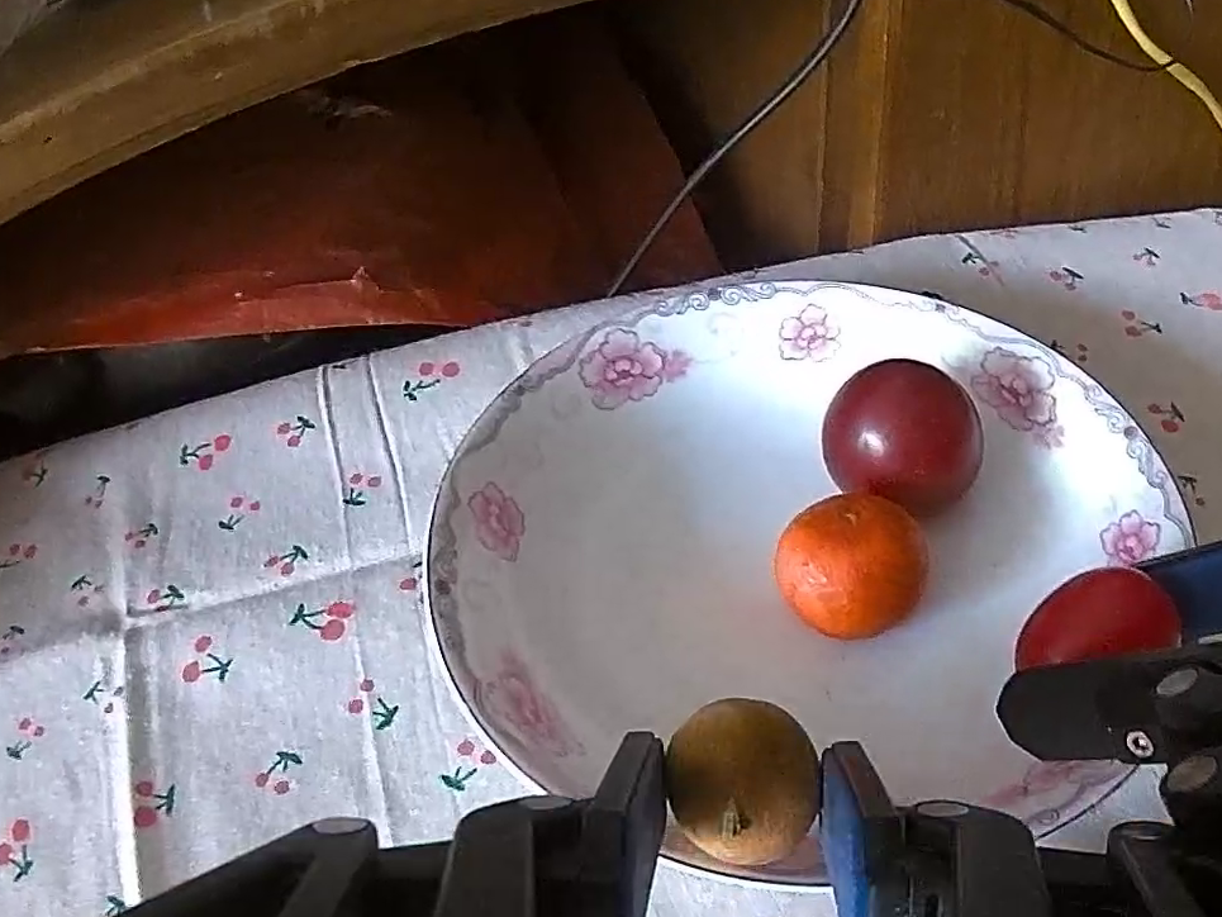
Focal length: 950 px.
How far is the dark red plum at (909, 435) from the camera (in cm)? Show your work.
Physical span ≈ 4.1 cm
Edges: (827, 409), (982, 458)
Span in the image = √((982 - 827)² + (458 - 409)²) = 163 px
Depth = focal length × physical span / span in the image = 950 × 4.1 / 163 = 23.9 cm
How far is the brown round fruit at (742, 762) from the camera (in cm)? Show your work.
Physical span ≈ 2.8 cm
Edges: (742, 698), (742, 869)
Span in the image = 869 - 698 = 171 px
Depth = focal length × physical span / span in the image = 950 × 2.8 / 171 = 15.6 cm
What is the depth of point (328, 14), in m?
0.183
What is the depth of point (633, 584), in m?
0.235
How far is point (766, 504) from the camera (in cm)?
25.4
